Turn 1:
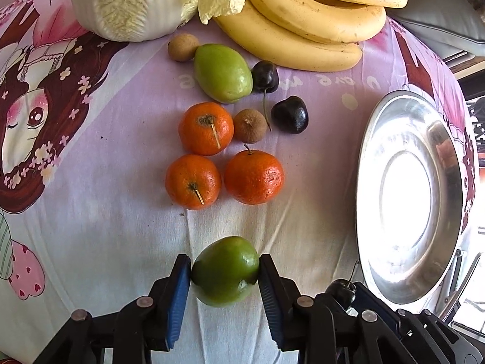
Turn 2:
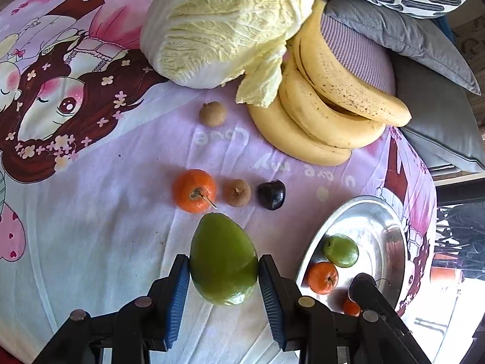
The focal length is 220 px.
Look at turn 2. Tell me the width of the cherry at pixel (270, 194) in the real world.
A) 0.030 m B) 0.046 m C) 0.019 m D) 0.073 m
A
